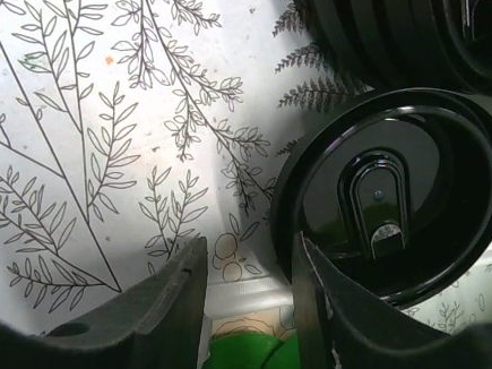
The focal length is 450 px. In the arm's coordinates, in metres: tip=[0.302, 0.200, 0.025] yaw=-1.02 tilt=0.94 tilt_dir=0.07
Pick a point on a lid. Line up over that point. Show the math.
Lid: pixel (396, 186)
Where the gripper would land: (230, 241)
Gap right in the picture ≈ 0.058 m
Gap up in the picture ≈ 0.020 m
Picture right, in the arm's axes = (cos(yaw), sin(yaw)) = (cos(-1.02), sin(-1.02)) = (0.523, -0.852)
Picture up, in the arm's axes = (-sin(yaw), cos(yaw)) = (0.852, 0.523)
Move = gap right × picture right + gap up × picture up = 0.058 × (0.523, -0.852) + 0.020 × (0.852, 0.523) = (0.047, -0.039) m
New position = tip + move = (0.302, 0.200) + (0.047, -0.039) = (0.349, 0.161) m
Length of the move = √(0.047² + (-0.039)²) = 0.061 m
Lined up before moving (within 0.02 m)? 0.061 ≥ 0.02, so no
